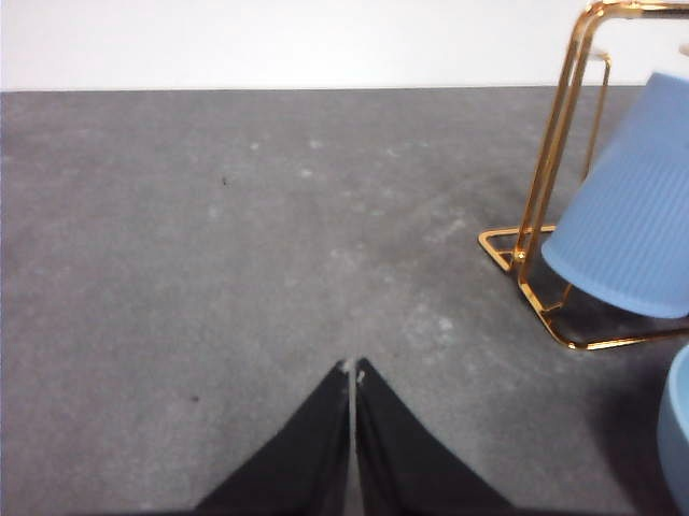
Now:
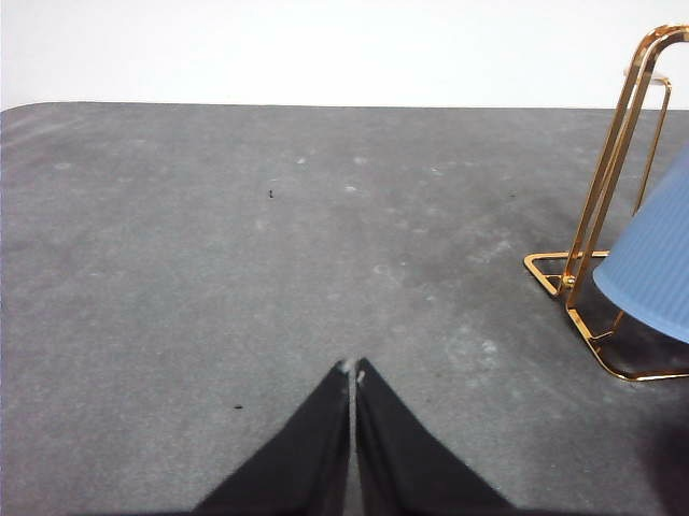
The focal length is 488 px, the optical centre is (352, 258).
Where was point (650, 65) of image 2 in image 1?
[588, 40]
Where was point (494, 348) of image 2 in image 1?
[450, 325]
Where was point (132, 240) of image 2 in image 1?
[79, 233]
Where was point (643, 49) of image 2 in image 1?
[581, 25]
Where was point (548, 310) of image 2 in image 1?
[501, 285]
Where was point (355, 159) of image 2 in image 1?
[311, 143]
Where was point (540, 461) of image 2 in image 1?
[495, 432]
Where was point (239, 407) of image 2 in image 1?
[196, 399]
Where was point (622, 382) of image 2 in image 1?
[572, 351]
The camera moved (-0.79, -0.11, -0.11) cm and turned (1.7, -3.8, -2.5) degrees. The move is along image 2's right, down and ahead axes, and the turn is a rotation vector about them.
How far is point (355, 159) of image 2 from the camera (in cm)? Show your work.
Match in image 1: (311, 143)
Lens distortion: small
Without the rotation = (311, 143) rotated by (-1.7, 3.8, 2.5) degrees = (348, 158)
Parallax in x = 348 − 355 = -7 px, too small to triangulate
Estimated depth ≈ 55.2 cm
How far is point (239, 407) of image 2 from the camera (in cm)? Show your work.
Match in image 1: (196, 399)
Lens distortion: small
Without the rotation = (196, 399) rotated by (-1.7, 3.8, 2.5) degrees = (224, 406)
Parallax in x = 224 − 239 = -15 px
Pixels from centre = 224 − 352 = -128 px
Depth = (focal length × move right − pixels from centre × move ahead) ÷ parallax = (488 × (-0.79) − (-128) × (-0.11)) ÷ (-15) = (-385.52 − 14.08) ÷ (-15) = -399.6 ÷ (-15) = 26.6 cm
